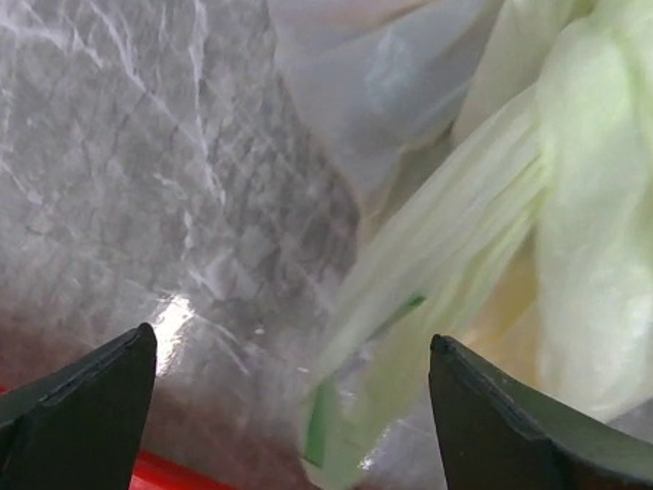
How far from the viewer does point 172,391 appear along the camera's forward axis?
10.97 inches

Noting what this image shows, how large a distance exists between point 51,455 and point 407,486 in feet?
0.775

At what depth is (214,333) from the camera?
28.3 cm

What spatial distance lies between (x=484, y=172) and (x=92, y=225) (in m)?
0.197

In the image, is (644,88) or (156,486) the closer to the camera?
(644,88)

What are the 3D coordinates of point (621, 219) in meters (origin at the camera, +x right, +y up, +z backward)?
(0.088, 0.007, -0.172)

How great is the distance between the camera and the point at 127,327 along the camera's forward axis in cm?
27.8

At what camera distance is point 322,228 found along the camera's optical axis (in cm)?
29.3

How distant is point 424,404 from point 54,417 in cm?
23.1

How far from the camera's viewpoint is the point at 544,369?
0.607 ft

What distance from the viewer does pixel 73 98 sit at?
0.282 metres

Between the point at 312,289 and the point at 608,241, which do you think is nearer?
the point at 608,241

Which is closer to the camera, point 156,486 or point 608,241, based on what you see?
point 608,241

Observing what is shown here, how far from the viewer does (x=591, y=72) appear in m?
0.170

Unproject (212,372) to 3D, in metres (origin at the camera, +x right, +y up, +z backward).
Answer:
(-0.057, -0.064, -0.281)

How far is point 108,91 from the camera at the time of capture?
0.284 metres

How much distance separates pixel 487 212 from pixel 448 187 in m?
0.013

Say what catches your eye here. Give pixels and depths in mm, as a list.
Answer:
- loose pale-green handle strip [411,305]: 170 mm
